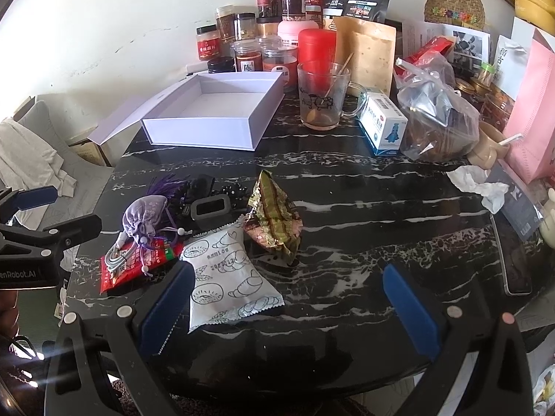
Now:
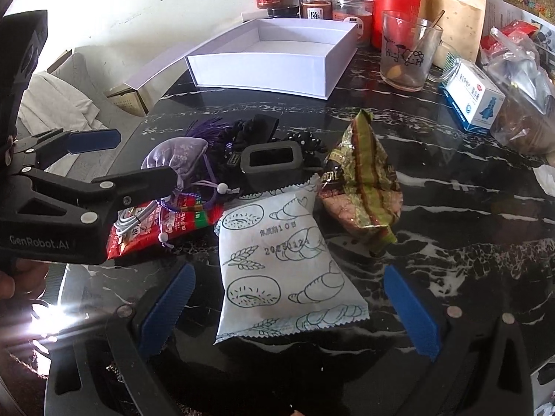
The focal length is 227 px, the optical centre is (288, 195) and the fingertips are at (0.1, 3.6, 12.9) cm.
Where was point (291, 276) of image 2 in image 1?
[228, 281]
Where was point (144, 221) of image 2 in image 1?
[129, 259]
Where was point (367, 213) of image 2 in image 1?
[273, 237]
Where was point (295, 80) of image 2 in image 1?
[228, 137]
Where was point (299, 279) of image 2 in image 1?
[233, 282]
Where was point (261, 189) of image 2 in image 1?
[207, 229]
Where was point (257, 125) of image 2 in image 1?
[200, 183]
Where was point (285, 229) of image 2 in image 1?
[222, 253]
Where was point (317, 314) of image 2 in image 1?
[249, 305]
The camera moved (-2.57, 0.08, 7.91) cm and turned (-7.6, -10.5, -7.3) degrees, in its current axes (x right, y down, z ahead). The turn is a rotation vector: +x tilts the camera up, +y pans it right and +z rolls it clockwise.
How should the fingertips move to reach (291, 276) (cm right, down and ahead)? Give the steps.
In image 1: (228, 281)
Lens distortion: too large to triangulate
Estimated depth ~ 11.5 cm
Right of the camera ~ 0.1 cm
Down from the camera ~ 4.3 cm
From the fingertips = (right, down, depth) - fingertips = (0.1, 4.3, 11.5) - (0.1, 3.6, 12.9) = (0.0, 0.7, -1.4) cm
Would the fingertips close on that exact spot? yes
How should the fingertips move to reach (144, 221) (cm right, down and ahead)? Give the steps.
In image 1: (129, 259)
Lens distortion: too large to triangulate
Estimated depth ~ 16.4 cm
Right of the camera ~ -12.2 cm
Down from the camera ~ 2.2 cm
From the fingertips = (right, down, depth) - fingertips = (-12.2, 2.2, 16.4) - (0.1, 3.6, 12.9) = (-12.3, -1.4, 3.5) cm
Would the fingertips close on that exact spot? no
